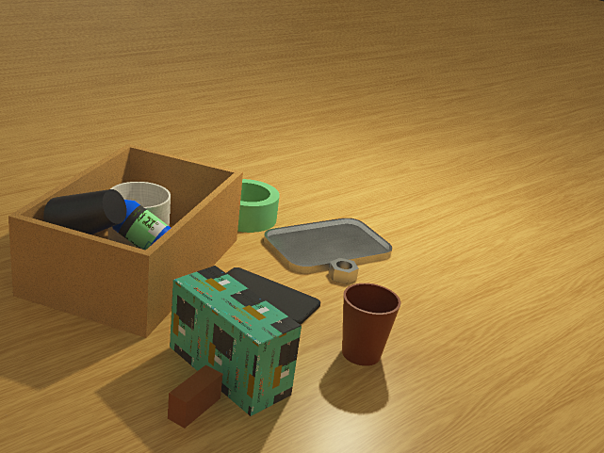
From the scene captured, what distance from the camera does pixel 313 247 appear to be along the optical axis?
47.93 inches

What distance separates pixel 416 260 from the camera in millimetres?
1227

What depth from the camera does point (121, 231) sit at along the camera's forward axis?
3.346 feet

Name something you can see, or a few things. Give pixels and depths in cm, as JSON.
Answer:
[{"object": "tray", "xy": [326, 244], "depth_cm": 123.2}, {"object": "cup", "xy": [365, 325], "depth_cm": 92.3}, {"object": "nut", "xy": [343, 270], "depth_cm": 112.7}]

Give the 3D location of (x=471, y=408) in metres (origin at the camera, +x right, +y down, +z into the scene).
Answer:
(0.202, 0.217, 0.912)

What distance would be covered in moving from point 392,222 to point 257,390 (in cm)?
57.7

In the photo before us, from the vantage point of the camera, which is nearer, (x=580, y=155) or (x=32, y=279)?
(x=32, y=279)

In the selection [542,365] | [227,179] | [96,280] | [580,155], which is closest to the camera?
[96,280]

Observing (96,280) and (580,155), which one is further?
(580,155)

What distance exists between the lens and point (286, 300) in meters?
1.056

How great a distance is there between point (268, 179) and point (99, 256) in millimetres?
568

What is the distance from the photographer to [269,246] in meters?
1.197

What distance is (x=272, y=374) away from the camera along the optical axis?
0.844 m

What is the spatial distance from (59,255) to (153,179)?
29.1cm

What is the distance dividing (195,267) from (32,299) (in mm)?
222

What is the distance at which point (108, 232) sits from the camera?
111.0 centimetres

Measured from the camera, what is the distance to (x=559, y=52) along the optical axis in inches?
109.10

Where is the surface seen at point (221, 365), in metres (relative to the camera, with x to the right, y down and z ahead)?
(-0.092, 0.160, 0.865)
